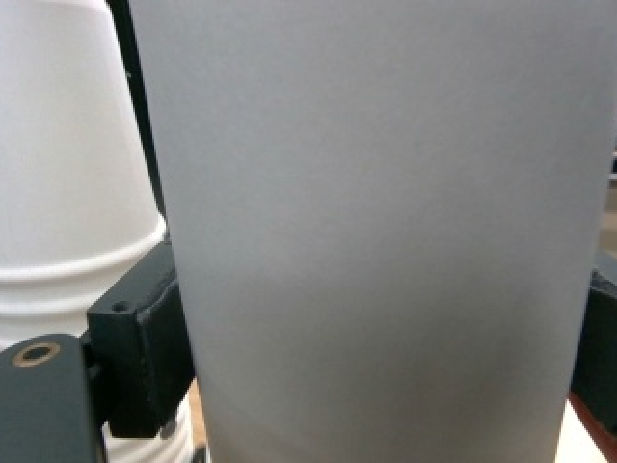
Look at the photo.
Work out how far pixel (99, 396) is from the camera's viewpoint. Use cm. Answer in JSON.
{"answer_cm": 6.6}
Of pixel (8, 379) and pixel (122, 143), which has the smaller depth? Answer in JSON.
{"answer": "pixel (8, 379)"}
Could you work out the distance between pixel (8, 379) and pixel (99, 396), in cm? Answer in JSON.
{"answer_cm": 1.2}
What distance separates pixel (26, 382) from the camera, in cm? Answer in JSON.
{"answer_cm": 5.8}
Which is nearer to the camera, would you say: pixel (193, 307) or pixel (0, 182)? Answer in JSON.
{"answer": "pixel (193, 307)"}
